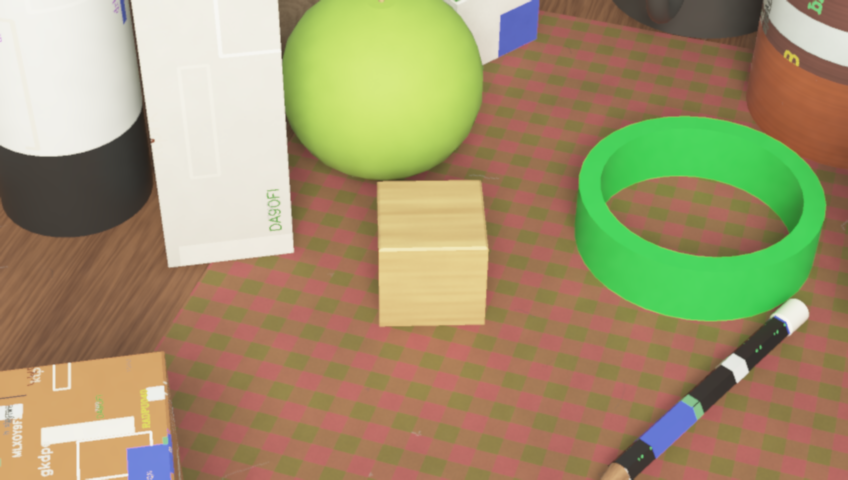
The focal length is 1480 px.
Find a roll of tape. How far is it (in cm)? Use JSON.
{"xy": [689, 275], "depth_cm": 52.4}
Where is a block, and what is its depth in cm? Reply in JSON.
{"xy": [431, 253], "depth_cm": 51.0}
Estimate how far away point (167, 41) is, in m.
0.490
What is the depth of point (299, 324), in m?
0.534
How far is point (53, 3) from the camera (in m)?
0.502
